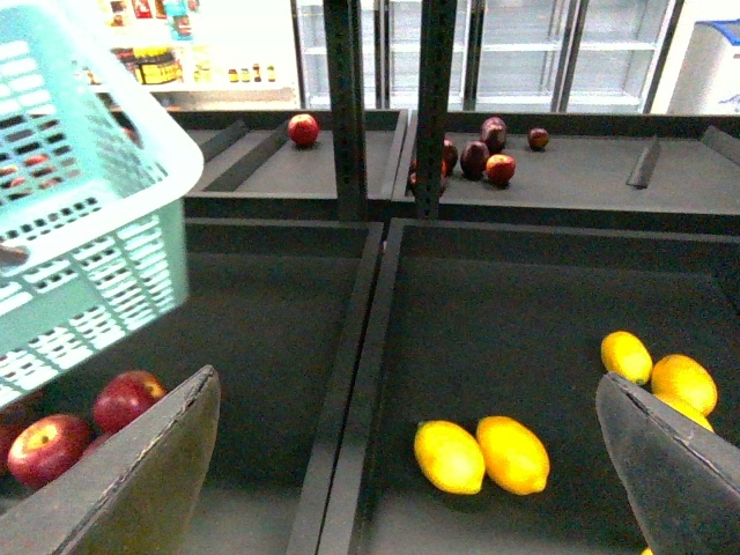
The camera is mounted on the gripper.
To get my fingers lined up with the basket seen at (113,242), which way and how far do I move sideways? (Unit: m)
About 0.196 m left.
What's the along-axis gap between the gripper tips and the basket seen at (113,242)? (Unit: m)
Approx. 0.228 m.
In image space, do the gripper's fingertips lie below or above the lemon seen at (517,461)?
The gripper's fingertips appear above the lemon seen at (517,461) in the 2D image.
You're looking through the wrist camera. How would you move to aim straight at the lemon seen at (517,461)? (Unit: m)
It needs 0.146 m right and 0.335 m down.
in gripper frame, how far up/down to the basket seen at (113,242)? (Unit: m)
You'd move 0.072 m down.
